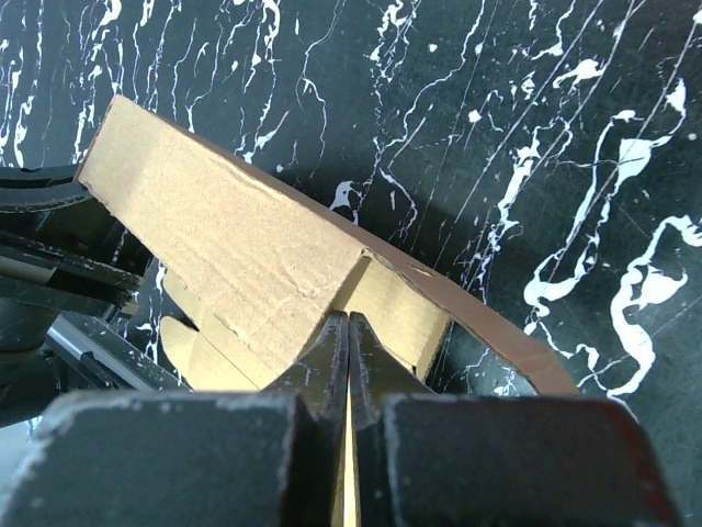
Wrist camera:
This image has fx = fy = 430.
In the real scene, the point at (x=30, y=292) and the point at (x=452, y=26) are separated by 0.256 m, point to point.
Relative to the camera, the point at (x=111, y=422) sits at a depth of 0.033 m.
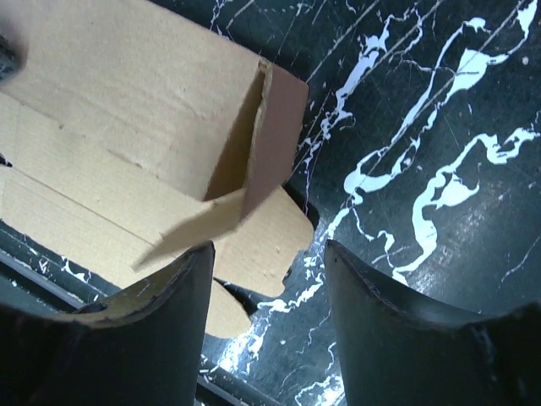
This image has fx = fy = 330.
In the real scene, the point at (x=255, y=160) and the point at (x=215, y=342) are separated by 0.180 m, point to point.
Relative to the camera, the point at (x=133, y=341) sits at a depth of 0.063 m.
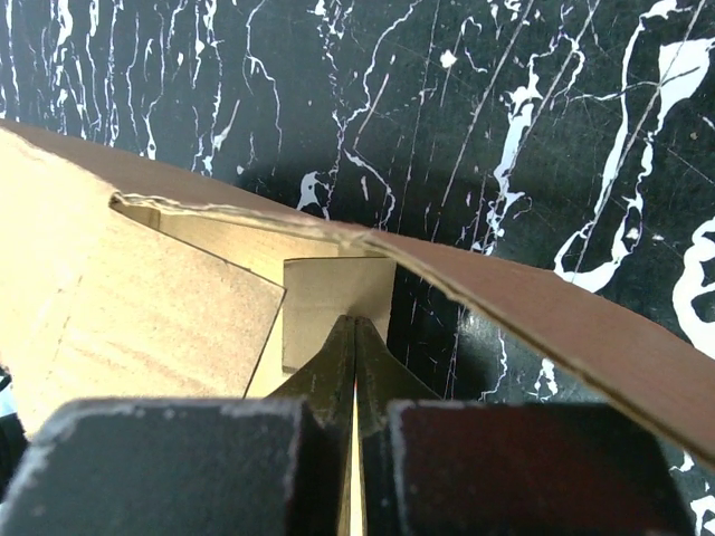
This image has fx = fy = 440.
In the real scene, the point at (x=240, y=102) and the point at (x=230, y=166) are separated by 0.037 m, point to point.
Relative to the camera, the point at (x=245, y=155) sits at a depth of 0.253 m.
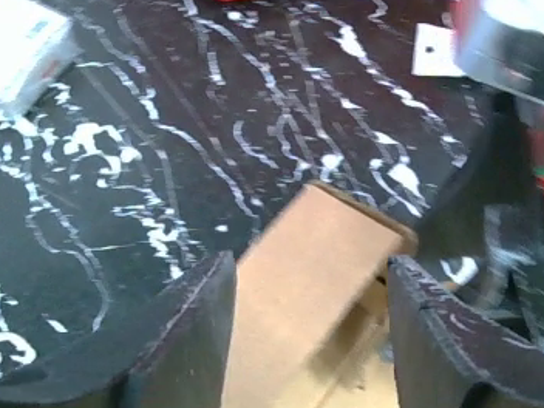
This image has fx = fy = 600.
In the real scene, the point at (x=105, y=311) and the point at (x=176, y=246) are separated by 0.052 m, point to point.
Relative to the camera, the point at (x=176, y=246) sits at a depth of 0.350 m.
